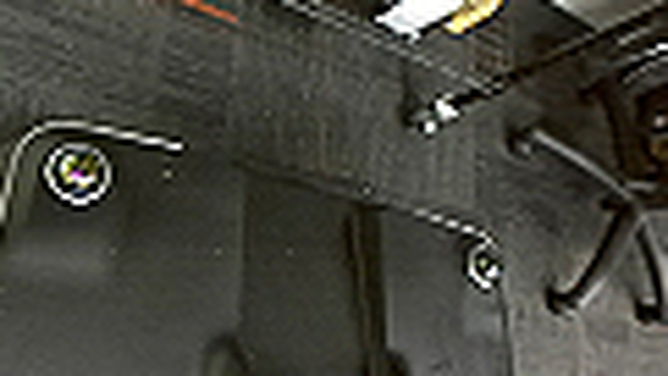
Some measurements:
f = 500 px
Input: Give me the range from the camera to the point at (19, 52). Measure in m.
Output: 0.668 meters
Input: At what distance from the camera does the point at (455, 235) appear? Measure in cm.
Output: 71.5 centimeters
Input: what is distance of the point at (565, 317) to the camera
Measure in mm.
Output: 1286 millimeters
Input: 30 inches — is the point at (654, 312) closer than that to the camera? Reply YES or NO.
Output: NO
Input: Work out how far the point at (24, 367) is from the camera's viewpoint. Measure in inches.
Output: 14.5 inches
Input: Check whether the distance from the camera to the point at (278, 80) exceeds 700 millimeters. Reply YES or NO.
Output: YES
